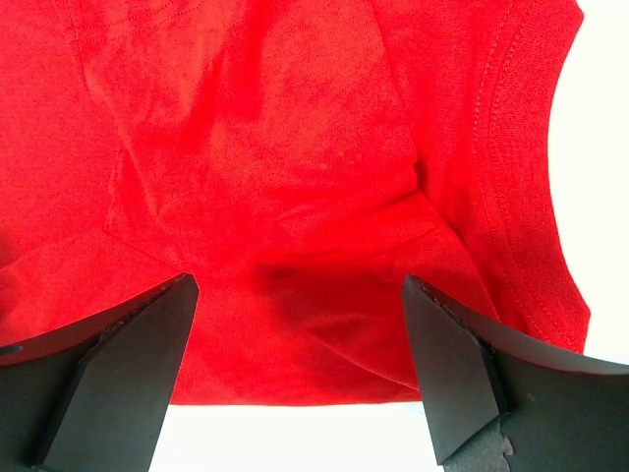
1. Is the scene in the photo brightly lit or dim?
Brightly lit
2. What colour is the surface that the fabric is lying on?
White
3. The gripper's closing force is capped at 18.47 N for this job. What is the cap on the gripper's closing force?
18.47 N
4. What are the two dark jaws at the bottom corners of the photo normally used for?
Gripping and picking things up
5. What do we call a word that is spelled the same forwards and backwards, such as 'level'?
A word that reads the same in both directions is called a palindrome.
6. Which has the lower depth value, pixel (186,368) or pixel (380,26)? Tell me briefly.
Pixel (380,26) is nearer.
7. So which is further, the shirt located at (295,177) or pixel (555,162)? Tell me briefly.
The shirt located at (295,177) is more distant.
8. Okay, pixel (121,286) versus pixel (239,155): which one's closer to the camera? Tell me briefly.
Pixel (239,155) is closer to the camera.
